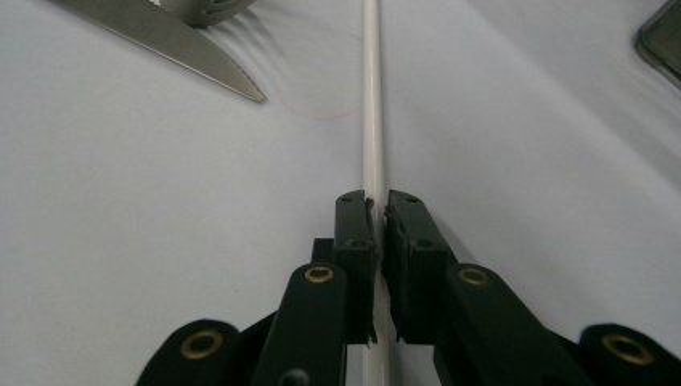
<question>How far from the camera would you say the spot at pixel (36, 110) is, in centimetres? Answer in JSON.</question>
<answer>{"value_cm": 12.8}</answer>
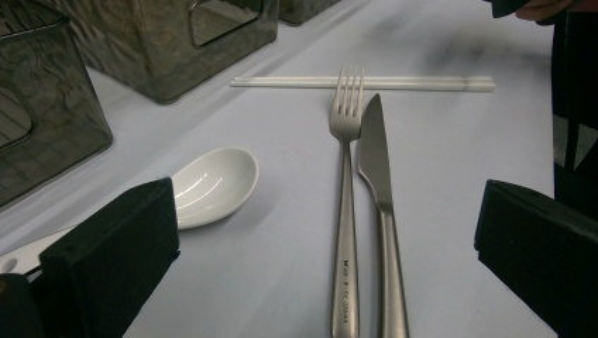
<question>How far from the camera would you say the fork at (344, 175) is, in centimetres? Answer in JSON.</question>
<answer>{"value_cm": 19.5}</answer>
